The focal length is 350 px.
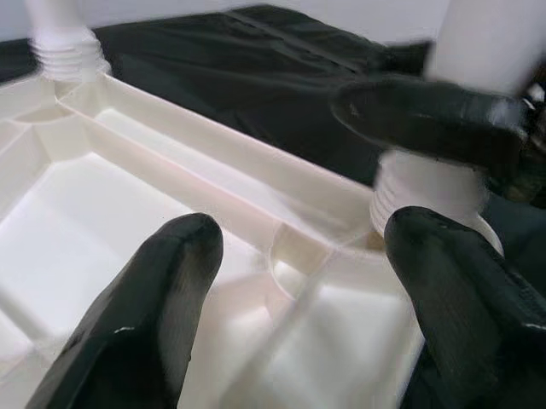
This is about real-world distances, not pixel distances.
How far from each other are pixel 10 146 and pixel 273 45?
0.347m

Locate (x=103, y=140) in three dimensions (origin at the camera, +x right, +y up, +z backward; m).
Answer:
(-0.115, 0.042, -0.231)

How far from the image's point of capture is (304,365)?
0.140m

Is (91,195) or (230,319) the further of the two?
(91,195)

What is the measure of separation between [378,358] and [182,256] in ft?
0.350

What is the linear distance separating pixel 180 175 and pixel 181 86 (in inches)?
7.50

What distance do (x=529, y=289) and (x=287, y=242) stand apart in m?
0.119

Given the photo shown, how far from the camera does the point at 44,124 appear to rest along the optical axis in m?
0.224

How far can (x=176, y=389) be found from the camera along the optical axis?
68mm

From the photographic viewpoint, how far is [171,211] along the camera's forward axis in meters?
0.206

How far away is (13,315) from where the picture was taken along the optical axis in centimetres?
15.2

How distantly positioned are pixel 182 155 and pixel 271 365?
163mm

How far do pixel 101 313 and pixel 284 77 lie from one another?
371mm

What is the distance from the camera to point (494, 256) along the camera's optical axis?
0.068 metres

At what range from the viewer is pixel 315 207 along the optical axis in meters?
0.208

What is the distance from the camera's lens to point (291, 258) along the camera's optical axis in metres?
0.176

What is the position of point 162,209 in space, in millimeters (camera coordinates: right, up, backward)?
(-68, -3, -208)

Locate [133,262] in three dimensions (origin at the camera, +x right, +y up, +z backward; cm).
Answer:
(-2.9, -1.2, -7.1)

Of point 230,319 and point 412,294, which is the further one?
point 230,319

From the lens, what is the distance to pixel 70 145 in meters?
0.235

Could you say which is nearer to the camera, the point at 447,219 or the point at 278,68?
the point at 447,219

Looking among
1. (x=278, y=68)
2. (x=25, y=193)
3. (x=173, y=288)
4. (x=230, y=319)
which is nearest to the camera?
(x=173, y=288)

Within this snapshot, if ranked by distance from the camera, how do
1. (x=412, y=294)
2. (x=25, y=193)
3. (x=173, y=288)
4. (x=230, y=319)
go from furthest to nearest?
(x=25, y=193) → (x=230, y=319) → (x=412, y=294) → (x=173, y=288)
